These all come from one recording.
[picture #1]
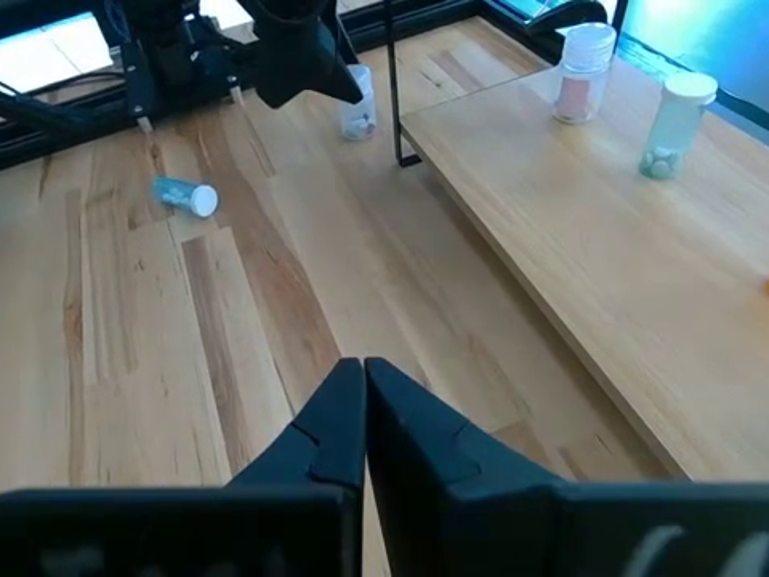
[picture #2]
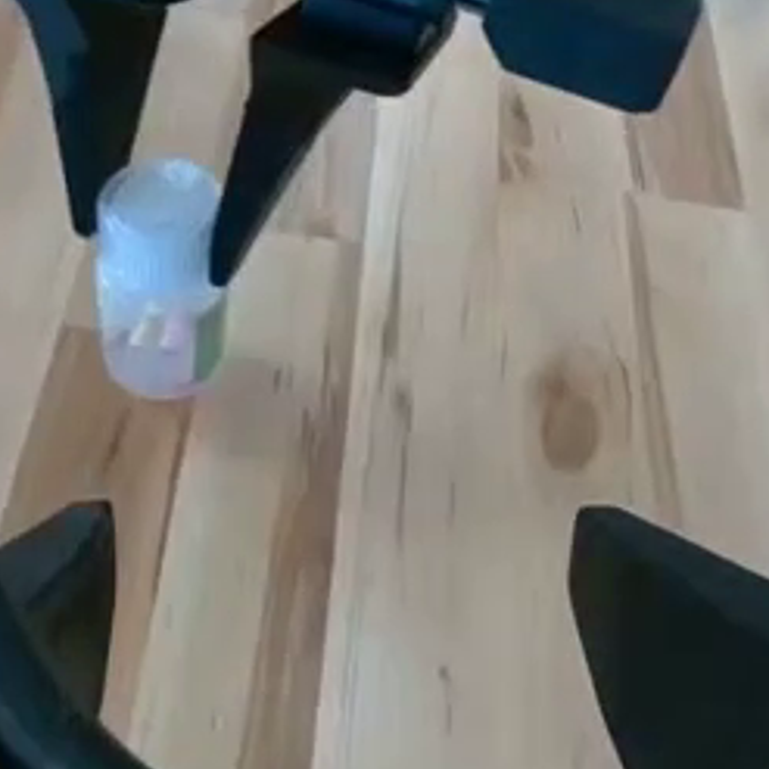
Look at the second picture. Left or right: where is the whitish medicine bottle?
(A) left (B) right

(A) left

